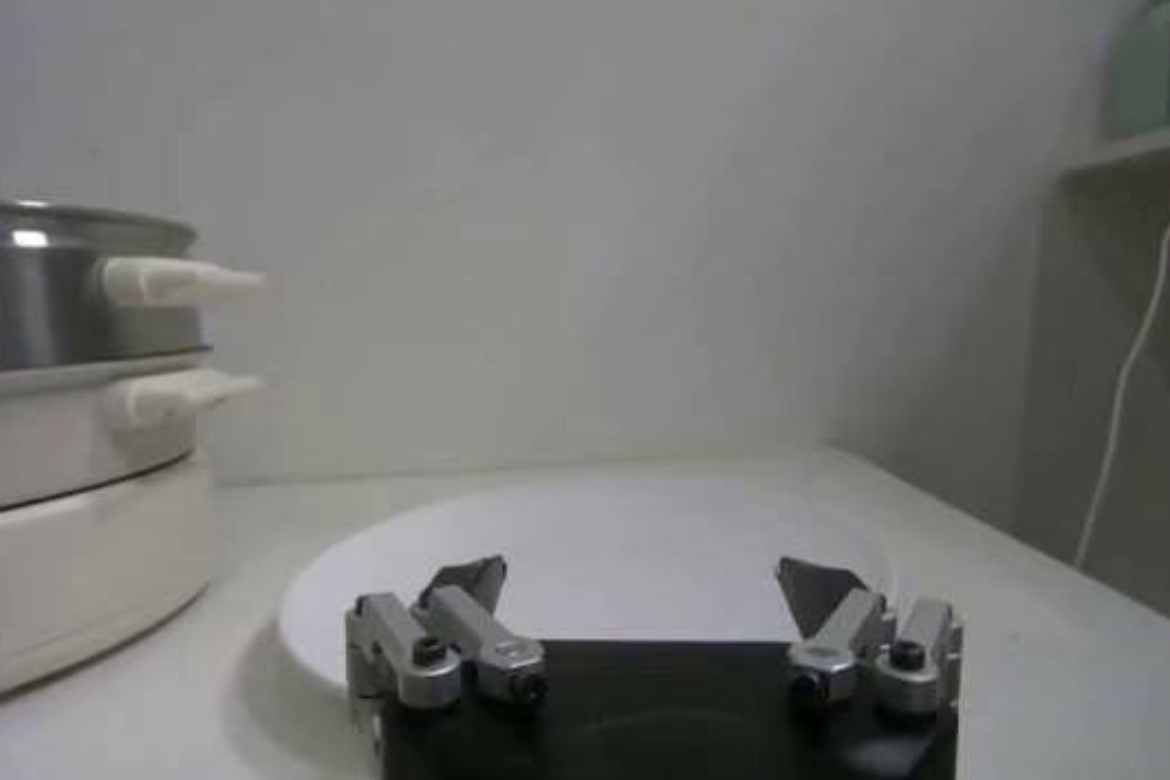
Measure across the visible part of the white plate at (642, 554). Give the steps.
Physical size ≈ 30.2 cm
Edges: (286, 601), (871, 540)
Apparent size = sqrt((871 - 286)^2 + (601 - 540)^2) = 588 px
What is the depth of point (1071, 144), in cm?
70.9
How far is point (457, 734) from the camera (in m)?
0.134
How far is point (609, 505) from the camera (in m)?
0.522
